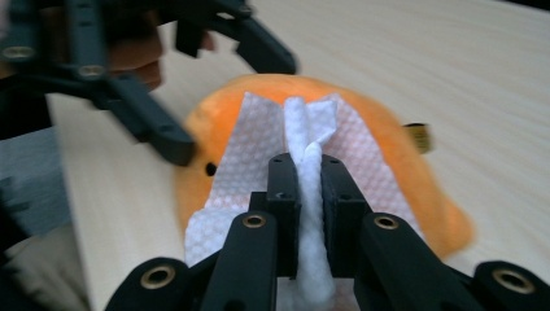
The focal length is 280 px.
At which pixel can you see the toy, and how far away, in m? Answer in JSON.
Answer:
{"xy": [214, 130], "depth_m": 0.109}

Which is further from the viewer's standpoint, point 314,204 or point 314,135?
point 314,135

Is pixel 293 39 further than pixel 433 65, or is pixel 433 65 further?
pixel 293 39

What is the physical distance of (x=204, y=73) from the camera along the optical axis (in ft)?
1.167

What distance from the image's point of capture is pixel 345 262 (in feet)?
0.242

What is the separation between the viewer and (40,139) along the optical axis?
1298mm

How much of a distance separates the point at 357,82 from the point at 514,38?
214 millimetres

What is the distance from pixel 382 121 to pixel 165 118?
0.083 m

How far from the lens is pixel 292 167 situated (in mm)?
90

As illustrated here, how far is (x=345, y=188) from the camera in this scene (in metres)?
0.077

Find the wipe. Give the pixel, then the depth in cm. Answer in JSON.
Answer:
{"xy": [305, 130], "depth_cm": 10.6}

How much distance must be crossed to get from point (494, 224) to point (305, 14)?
1.267 feet

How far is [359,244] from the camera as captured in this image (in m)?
0.069

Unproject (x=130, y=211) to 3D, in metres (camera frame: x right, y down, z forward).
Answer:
(-0.115, 0.045, 0.223)

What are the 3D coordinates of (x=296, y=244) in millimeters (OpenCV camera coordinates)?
(6, 24, 76)

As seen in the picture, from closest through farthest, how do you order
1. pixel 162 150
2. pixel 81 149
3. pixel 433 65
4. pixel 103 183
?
pixel 162 150 < pixel 103 183 < pixel 81 149 < pixel 433 65

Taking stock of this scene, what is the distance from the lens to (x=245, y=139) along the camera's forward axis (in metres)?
0.099

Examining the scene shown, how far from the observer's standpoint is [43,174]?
114.7 cm

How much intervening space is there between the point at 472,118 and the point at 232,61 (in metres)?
0.277
